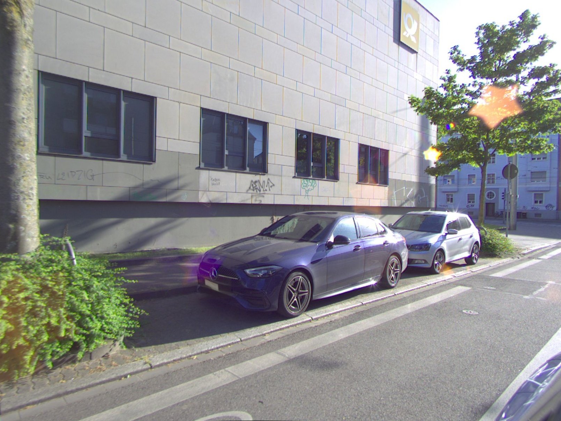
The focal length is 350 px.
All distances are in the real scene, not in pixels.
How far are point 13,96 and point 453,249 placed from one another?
31.4 feet

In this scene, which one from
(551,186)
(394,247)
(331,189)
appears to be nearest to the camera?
(394,247)

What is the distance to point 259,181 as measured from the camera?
36.8ft

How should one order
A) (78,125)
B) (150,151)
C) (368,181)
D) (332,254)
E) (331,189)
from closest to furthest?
(332,254) → (78,125) → (150,151) → (331,189) → (368,181)

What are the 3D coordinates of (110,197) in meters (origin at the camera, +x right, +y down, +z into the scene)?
(-4.04, -0.30, 8.01)

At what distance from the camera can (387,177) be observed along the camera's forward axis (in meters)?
16.9

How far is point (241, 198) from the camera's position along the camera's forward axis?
10742 mm

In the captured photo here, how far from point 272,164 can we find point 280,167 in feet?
1.17

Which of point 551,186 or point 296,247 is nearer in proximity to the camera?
point 296,247

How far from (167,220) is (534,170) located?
65.8m

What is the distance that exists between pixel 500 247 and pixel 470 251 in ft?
10.7

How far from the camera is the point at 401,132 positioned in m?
17.7

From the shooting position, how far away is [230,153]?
414 inches

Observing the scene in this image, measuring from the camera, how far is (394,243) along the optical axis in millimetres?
6884

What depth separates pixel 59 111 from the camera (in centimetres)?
729

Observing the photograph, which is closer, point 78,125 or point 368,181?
point 78,125

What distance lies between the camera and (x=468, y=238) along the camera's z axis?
10.0 metres

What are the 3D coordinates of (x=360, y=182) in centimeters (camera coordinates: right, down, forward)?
(342, -117, 1522)

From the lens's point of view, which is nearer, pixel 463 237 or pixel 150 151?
pixel 150 151

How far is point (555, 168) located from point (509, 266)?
2350 inches

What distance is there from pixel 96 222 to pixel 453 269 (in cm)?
897

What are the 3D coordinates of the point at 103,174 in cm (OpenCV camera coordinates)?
(-414, -81, 787)

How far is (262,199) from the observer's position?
11.4 m
